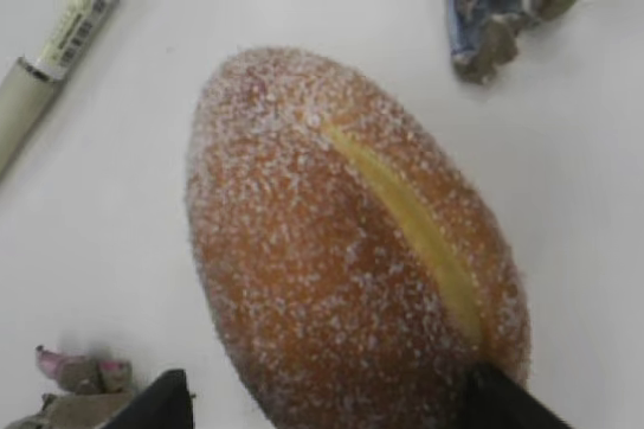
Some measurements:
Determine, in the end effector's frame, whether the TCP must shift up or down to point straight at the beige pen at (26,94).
Up
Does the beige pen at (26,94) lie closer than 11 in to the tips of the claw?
Yes
